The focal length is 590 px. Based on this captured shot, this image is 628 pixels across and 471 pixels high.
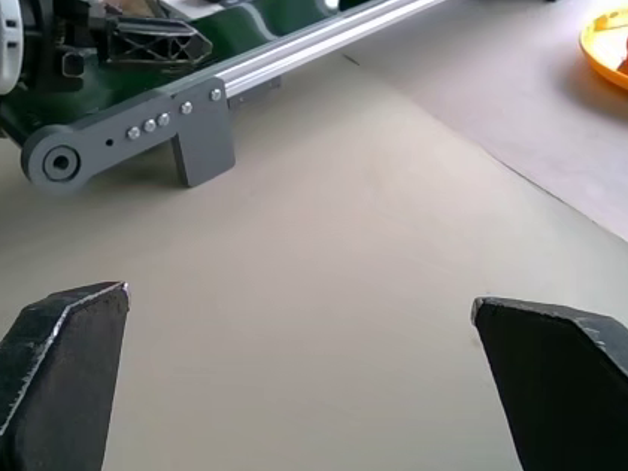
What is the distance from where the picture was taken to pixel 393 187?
0.389 metres

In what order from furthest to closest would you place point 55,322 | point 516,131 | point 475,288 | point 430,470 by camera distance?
1. point 516,131
2. point 475,288
3. point 430,470
4. point 55,322

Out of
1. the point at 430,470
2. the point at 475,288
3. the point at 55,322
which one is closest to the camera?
the point at 55,322

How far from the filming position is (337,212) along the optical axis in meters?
0.370

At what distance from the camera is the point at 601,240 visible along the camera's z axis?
344mm

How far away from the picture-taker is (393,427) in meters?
0.246

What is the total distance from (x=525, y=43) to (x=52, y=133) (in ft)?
1.394

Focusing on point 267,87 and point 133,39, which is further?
point 267,87

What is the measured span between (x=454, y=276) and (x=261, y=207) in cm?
12.7

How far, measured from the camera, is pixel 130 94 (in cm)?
36.2

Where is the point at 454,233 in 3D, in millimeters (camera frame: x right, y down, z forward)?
(80, -1, 351)

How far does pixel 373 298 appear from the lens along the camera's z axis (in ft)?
1.017

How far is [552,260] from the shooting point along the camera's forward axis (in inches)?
13.01

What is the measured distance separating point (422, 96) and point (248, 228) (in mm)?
208

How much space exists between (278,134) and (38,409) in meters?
0.398

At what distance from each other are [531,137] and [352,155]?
0.418ft

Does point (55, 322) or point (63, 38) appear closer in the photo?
point (55, 322)

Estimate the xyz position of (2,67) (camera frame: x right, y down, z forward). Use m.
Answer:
(-0.150, -0.081, 0.277)

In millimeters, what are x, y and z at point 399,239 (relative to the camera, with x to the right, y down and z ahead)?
(49, 3, 348)

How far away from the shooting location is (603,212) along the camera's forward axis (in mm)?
366

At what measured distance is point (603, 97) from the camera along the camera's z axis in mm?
477

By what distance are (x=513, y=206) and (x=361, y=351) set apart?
15.2cm

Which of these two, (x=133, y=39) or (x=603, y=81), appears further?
(x=603, y=81)
